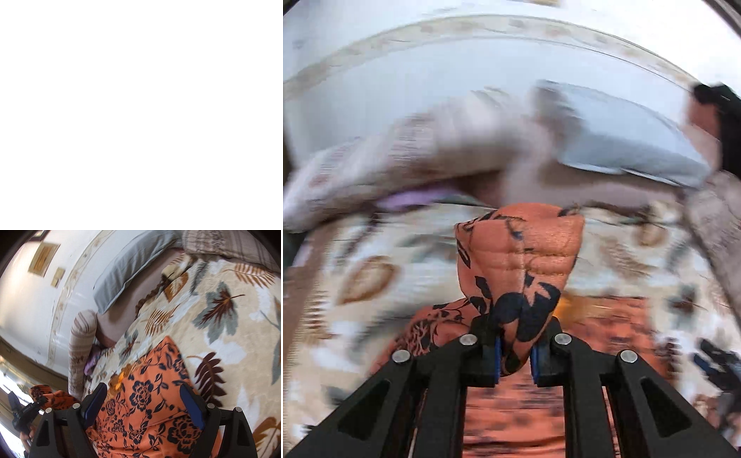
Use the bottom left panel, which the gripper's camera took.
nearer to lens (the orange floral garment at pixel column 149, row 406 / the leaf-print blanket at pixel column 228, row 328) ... the leaf-print blanket
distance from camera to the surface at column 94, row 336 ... 55.3 centimetres
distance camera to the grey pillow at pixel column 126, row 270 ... 35.6 centimetres
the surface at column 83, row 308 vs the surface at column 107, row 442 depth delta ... 46.5 centimetres
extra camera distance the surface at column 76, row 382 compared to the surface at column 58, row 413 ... 61.1 centimetres
